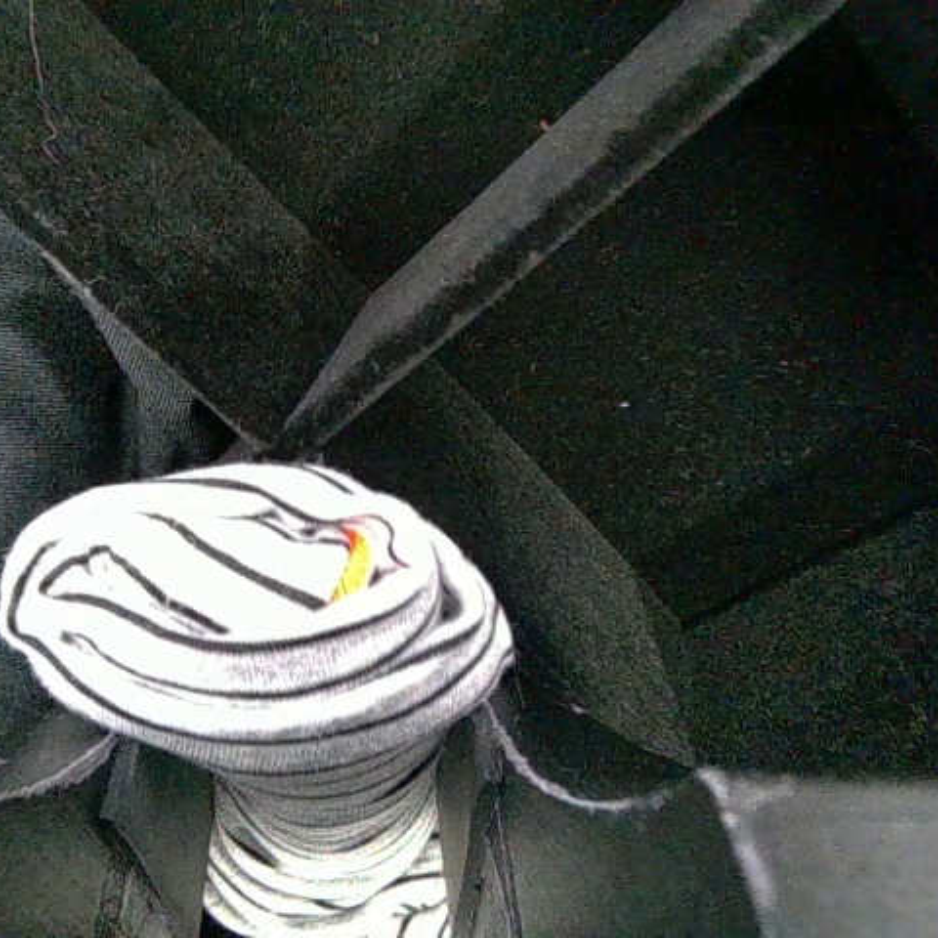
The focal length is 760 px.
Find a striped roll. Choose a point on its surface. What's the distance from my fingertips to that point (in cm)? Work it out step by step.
Where the fingertips would meet: at (335, 601), depth: about 14.8 cm
Striped roll: at (253, 626), depth: about 6.7 cm
Ahead = object depth - fingertip depth = 6.7 - 14.8 = -8.1 cm
Right of the fingertips: about -0.3 cm
Down from the fingertips: about -1.1 cm
Total distance = sqrt(ahead^2 + right^2 + down^2) = sqrt((-8.1)^2 + (-0.3)^2 + (-1.1)^2) = 8.2 cm
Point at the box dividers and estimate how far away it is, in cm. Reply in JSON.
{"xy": [522, 217], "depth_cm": 7.1}
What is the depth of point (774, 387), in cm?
12.6
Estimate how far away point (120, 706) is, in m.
0.067
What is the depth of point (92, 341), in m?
0.102
